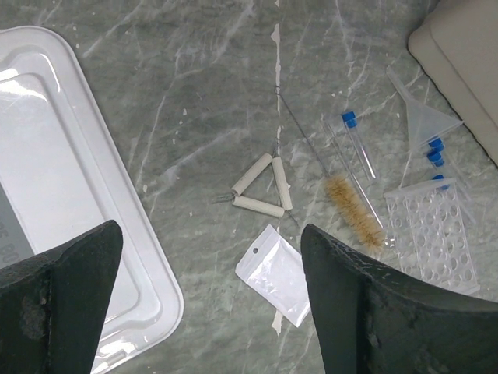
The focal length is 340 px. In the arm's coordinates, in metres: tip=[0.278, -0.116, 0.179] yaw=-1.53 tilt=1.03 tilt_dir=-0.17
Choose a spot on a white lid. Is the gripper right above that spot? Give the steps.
White lid: pixel (12, 156)
Spot straight below the gripper: (157, 226)
Offset right in the image ≈ -0.118 m
Offset up in the image ≈ 0.055 m
Image right, in the arm's axes = (cos(yaw), sin(yaw)) = (cos(-1.53), sin(-1.53)) = (0.041, -0.999)
Image up, in the arm's axes = (-sin(yaw), cos(yaw)) = (0.999, 0.041)
Move = offset right × image right + offset up × image up = -0.118 × (0.041, -0.999) + 0.055 × (0.999, 0.041) = (0.050, 0.120) m
Target = tip + move = (0.278, -0.116) + (0.050, 0.120) = (0.328, 0.004) m
Length of the move = √(0.050² + 0.120²) = 0.130 m
Lined up (within 0.02 m)? 0.130 ≥ 0.02, so no
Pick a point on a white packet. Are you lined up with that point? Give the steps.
White packet: pixel (276, 273)
Spot straight below the gripper: (157, 226)
Offset right in the image ≈ 0.118 m
Offset up in the image ≈ -0.046 m
Image right, in the arm's axes = (cos(yaw), sin(yaw)) = (cos(-1.53), sin(-1.53)) = (0.041, -0.999)
Image up, in the arm's axes = (-sin(yaw), cos(yaw)) = (0.999, 0.041)
Move = offset right × image right + offset up × image up = 0.118 × (0.041, -0.999) + (-0.046) × (0.999, 0.041) = (-0.041, -0.120) m
Target = tip + move = (0.278, -0.116) + (-0.041, -0.120) = (0.237, -0.236) m
Length of the move = √((-0.041)² + (-0.120)²) = 0.127 m
Lined up (within 0.02 m)? 0.127 ≥ 0.02, so no
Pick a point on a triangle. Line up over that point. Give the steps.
Triangle: pixel (257, 206)
Spot straight below the gripper: (157, 226)
Offset right in the image ≈ 0.097 m
Offset up in the image ≈ 0.021 m
Image right, in the arm's axes = (cos(yaw), sin(yaw)) = (cos(-1.53), sin(-1.53)) = (0.041, -0.999)
Image up, in the arm's axes = (-sin(yaw), cos(yaw)) = (0.999, 0.041)
Move = offset right × image right + offset up × image up = 0.097 × (0.041, -0.999) + 0.021 × (0.999, 0.041) = (0.025, -0.096) m
Target = tip + move = (0.278, -0.116) + (0.025, -0.096) = (0.303, -0.212) m
Length of the move = √(0.025² + (-0.096)²) = 0.099 m
Lined up already (within 0.02 m)? 0.099 ≥ 0.02, so no
